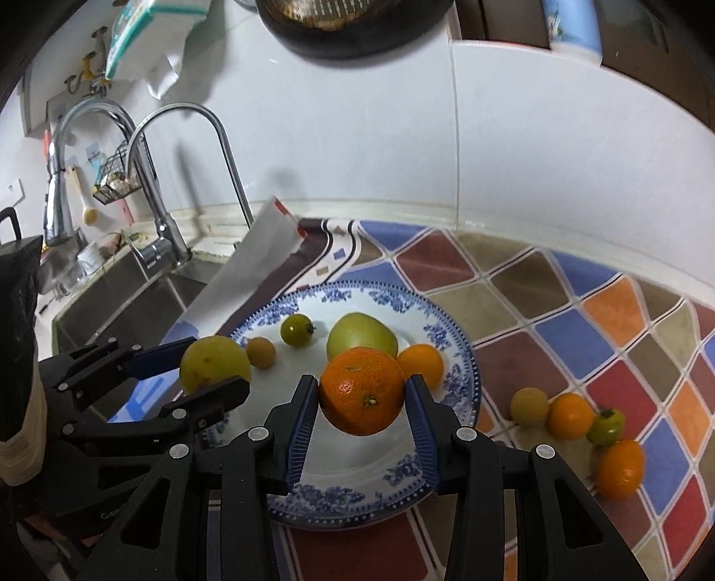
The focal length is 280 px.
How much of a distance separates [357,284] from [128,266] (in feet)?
2.336

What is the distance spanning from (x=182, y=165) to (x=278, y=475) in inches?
23.77

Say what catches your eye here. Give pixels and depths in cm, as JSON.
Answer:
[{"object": "green apple", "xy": [362, 335], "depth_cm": 17.8}, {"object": "patterned mat", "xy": [581, 322], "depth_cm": 20.9}, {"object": "small yellow-brown fruit", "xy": [260, 352], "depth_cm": 21.5}, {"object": "small green tomato", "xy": [296, 330], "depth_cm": 22.5}, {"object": "small orange fruit", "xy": [420, 364], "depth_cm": 17.6}]

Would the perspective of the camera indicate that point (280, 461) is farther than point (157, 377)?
No

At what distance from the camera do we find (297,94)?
0.255m

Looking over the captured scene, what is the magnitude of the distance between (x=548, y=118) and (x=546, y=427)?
0.264 metres

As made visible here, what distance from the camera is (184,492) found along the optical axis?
0.046 m

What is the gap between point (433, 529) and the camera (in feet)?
0.383

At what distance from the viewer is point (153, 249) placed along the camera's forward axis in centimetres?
40.2

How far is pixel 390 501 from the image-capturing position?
0.411 feet

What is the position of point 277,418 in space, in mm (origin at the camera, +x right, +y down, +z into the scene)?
(-28, 38, 85)

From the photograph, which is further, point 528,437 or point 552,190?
point 552,190

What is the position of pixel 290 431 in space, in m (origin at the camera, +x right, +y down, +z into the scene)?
(-0.022, 0.039, 0.079)

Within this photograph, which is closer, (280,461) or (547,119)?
(280,461)

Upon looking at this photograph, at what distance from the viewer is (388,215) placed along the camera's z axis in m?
0.315

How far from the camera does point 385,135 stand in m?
0.257

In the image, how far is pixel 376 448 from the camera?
159 mm

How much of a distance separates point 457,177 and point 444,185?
17mm
